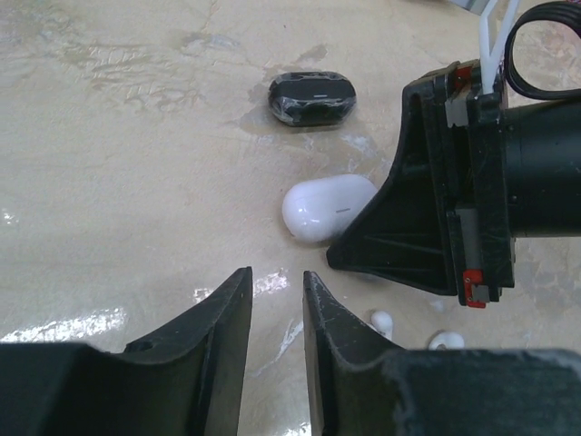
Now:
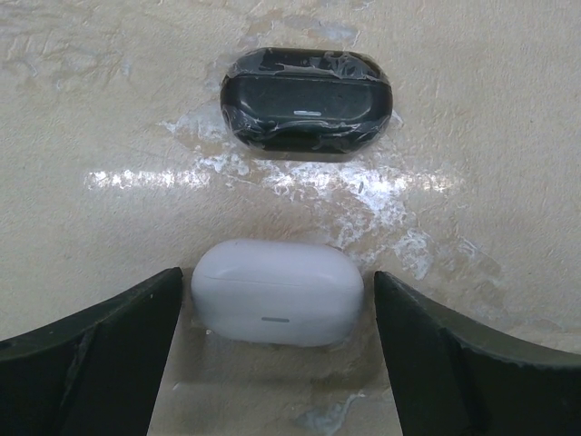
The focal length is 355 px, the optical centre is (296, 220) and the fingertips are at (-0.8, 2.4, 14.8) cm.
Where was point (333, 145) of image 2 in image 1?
[335, 112]
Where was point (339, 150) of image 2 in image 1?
[338, 115]
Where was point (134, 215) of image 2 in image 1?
[227, 172]
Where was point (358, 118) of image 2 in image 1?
[344, 95]
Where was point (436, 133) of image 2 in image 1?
[376, 112]
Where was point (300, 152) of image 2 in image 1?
[315, 125]
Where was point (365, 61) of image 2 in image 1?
[338, 74]
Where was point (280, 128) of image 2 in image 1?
[309, 104]
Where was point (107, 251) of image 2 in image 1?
[214, 195]
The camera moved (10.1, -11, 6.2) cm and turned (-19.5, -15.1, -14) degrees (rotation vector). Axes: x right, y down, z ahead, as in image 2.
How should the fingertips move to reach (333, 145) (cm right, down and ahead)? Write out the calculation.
Same point in image 1: (335, 112)
Lens distortion: small
Without the rotation = (335, 112) rotated by (19.5, 15.1, 14) degrees = (504, -28)
Disparity in y = -28 - 145 = -173 px
Pixels from centre = -28 - 220 = -248 px
Depth = (focal length * move down - pixels from centre * move ahead) / disparity = (355 * (-11) - (-248) * 6.2) / (-173) = (-3905 - (-1537.6)) / (-173) = -2367.4 / (-173) = 13.7 cm
Right of the camera = (x - centre x) * depth / focal length = (333 - 296) * 13.7 / 355 = 1.4 cm
Down from the camera = (y - centre y) * depth / focal length = (145 - 220) * 13.7 / 355 = -2.9 cm
From the fingertips = (right, down, depth) - fingertips = (1.4, -2.9, 13.7) - (-0.8, 2.4, 14.8) = (2.2, -5.3, -1.1) cm
Would closing now pinch that exact spot? no
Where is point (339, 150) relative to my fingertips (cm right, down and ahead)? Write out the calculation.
Same point in image 1: (338, 115)
Lens distortion: small
Without the rotation = (338, 115) rotated by (19.5, 15.1, 14) degrees = (506, -23)
Disparity in y = -23 - 150 = -173 px
Pixels from centre = -23 - 220 = -243 px
Depth = (focal length * move down - pixels from centre * move ahead) / disparity = (355 * (-11) - (-243) * 6.2) / (-173) = (-3905 - (-1506.6)) / (-173) = -2398.4 / (-173) = 13.9 cm
Right of the camera = (x - centre x) * depth / focal length = (339 - 296) * 13.9 / 355 = 1.7 cm
Down from the camera = (y - centre y) * depth / focal length = (150 - 220) * 13.9 / 355 = -2.7 cm
From the fingertips = (right, down, depth) - fingertips = (1.7, -2.7, 13.9) - (-0.8, 2.4, 14.8) = (2.5, -5.1, -0.9) cm
Would closing now pinch that exact spot? no
